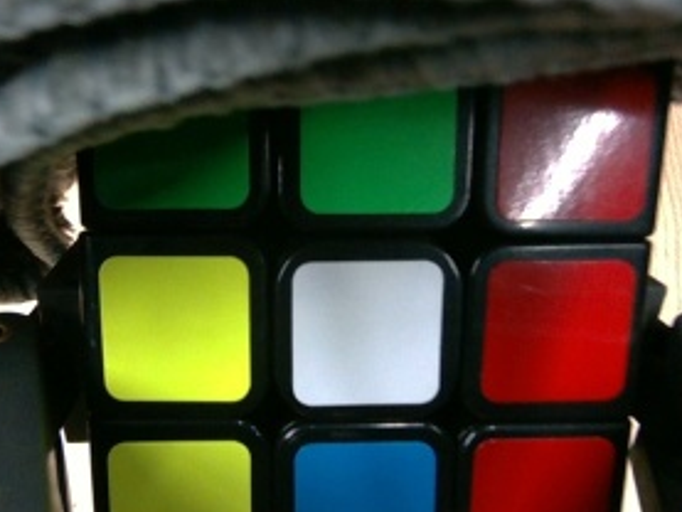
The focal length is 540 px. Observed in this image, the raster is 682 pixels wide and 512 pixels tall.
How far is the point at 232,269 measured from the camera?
0.217 ft

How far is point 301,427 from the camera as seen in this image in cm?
7.0

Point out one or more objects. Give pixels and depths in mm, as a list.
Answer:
- puzzle cube (368, 328): 69 mm
- grey fluffy cloth (136, 60): 62 mm

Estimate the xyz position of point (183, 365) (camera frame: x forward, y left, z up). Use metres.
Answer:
(0.068, 0.020, -0.014)

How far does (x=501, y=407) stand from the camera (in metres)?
0.072

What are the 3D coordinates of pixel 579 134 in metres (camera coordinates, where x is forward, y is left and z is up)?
(0.067, -0.028, 0.015)

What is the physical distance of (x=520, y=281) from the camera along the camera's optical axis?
0.069 m

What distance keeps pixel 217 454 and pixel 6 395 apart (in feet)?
0.089

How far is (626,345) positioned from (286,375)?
0.142 ft

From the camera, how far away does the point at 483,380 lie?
0.233ft

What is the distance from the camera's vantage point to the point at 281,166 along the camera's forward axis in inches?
2.54

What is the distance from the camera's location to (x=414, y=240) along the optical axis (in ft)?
0.222

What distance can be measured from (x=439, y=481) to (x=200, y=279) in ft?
0.135

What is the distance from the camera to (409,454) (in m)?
0.072
